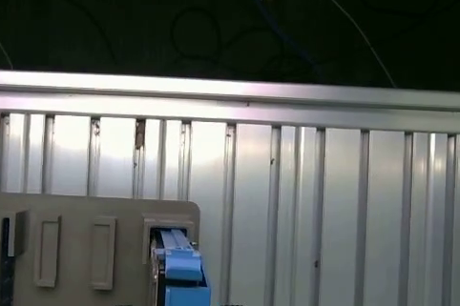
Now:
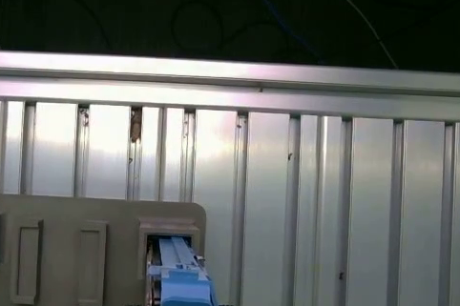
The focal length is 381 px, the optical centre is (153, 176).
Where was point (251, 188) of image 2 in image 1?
[238, 189]
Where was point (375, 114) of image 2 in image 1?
[345, 125]
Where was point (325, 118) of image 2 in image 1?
[302, 129]
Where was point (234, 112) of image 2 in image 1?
[224, 124]
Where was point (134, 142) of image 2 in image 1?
[138, 149]
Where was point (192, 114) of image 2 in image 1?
[188, 125]
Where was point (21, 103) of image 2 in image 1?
[42, 116]
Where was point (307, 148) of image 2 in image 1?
[287, 154]
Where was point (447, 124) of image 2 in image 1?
[406, 133]
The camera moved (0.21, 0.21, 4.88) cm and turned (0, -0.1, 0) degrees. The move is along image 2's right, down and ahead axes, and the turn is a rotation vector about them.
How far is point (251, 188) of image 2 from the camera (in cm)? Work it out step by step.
In image 1: (238, 189)
Lens distortion: small
Corrected for the turn = (238, 189) rotated by (0, 0.1, 0) degrees = (239, 189)
Parallax in x = 239 - 251 = -12 px
Pixels from centre = 239 - 153 = 86 px
Depth = (focal length * move right - pixels from centre * move ahead) / parallax = (381 * 0.21 - 86 * 4.88) / (-12) = (80.01 - 419.68) / (-12) = -339.67 / (-12) = 28.3 cm
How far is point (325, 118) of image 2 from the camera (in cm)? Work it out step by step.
In image 1: (302, 129)
Lens distortion: small
Corrected for the turn = (302, 129) rotated by (0, 0.1, 0) degrees = (303, 129)
Parallax in x = 303 - 325 = -22 px
Pixels from centre = 303 - 153 = 150 px
Depth = (focal length * move right - pixels from centre * move ahead) / parallax = (381 * 0.21 - 150 * 4.88) / (-22) = (80.01 - 732) / (-22) = -651.99 / (-22) = 29.6 cm
